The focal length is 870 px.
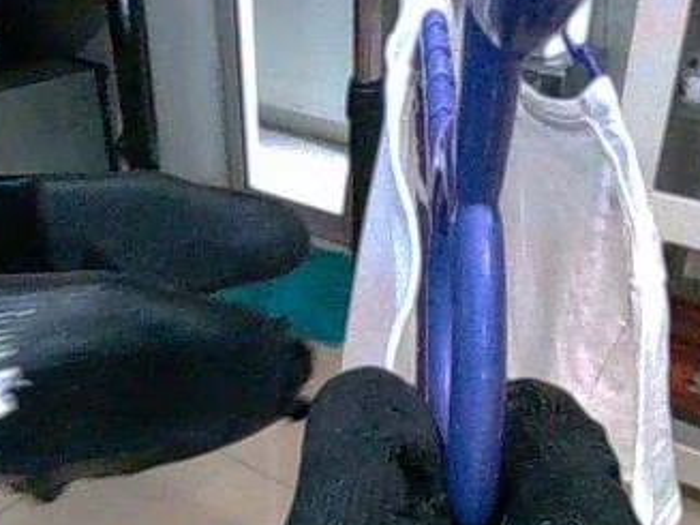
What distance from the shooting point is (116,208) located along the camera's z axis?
0.563ft

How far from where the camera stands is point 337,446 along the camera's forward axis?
0.252 ft

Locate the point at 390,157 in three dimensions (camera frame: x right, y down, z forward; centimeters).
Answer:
(0.7, -1.8, 15.1)

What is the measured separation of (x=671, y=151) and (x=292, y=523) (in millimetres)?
1121

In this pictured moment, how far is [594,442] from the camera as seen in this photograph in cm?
8.1

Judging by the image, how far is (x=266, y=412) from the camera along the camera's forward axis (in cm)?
11.9

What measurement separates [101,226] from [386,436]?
0.110 meters

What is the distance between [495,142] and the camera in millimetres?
83

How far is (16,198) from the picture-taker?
0.165 meters

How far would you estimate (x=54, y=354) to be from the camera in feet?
0.340

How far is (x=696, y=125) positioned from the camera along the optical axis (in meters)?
1.085

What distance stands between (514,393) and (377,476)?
2.3cm

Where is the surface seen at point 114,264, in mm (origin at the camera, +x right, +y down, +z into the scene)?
(-47, 1, 176)

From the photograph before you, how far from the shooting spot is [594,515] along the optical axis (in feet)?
0.226

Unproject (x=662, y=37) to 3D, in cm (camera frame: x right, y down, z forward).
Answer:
(36.8, -26.3, 103.3)
